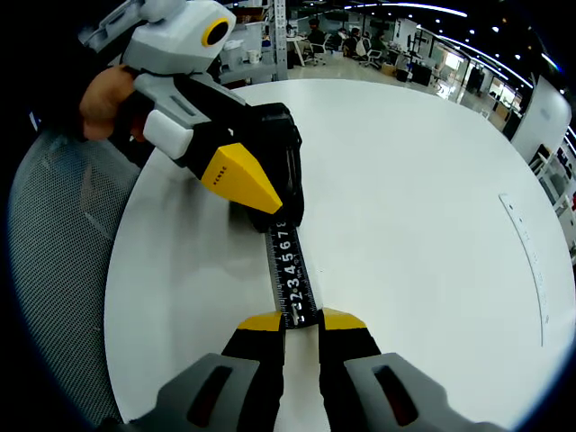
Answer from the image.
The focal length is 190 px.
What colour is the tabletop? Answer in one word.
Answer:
White
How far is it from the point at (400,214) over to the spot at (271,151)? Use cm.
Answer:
13.4 centimetres
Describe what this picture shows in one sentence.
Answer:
Two grippers with yellow parts are at either end of a black strip marked with numbers on a round table, with an office in the background.
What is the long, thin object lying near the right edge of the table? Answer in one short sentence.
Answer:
It is a thin, pale strip that looks like a ruler.
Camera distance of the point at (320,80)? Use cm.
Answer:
39.2 centimetres
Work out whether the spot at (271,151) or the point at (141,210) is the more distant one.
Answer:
the point at (141,210)
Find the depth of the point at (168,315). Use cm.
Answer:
12.0 centimetres
